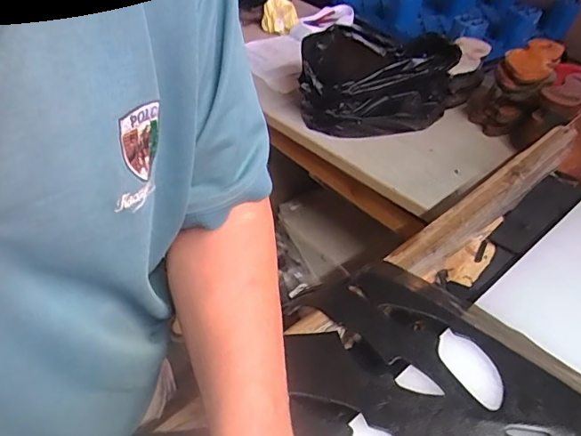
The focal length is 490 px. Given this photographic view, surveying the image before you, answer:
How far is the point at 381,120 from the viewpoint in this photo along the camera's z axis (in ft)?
3.52

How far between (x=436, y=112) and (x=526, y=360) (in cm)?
86.3

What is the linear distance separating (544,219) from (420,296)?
28.3 cm

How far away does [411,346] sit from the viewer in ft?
1.31

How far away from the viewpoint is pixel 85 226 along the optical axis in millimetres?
231

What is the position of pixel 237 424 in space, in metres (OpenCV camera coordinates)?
(-0.029, 0.114, 0.273)

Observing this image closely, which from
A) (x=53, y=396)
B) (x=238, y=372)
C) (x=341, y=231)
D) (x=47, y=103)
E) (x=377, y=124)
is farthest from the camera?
(x=341, y=231)

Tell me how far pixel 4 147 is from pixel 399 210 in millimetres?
900

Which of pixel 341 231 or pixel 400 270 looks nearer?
pixel 400 270

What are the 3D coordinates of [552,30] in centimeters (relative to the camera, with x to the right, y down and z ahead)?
(112.1, -80.3, 211.9)

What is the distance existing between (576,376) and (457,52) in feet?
2.90

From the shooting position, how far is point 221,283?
0.33 metres

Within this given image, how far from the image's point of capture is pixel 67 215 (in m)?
0.22

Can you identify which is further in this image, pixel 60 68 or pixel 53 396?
pixel 53 396

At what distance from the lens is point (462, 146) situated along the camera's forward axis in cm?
118.6

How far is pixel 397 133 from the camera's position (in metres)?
1.13

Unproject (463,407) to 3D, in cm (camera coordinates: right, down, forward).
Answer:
(12.7, 13.9, 36.3)

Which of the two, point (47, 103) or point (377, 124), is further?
point (377, 124)

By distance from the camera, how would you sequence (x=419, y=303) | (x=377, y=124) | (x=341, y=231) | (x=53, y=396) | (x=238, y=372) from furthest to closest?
(x=341, y=231) → (x=377, y=124) → (x=419, y=303) → (x=238, y=372) → (x=53, y=396)

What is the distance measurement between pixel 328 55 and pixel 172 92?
2.922 feet

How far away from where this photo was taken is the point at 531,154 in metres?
0.70

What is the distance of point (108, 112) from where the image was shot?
0.23 metres

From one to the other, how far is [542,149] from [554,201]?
0.297 ft
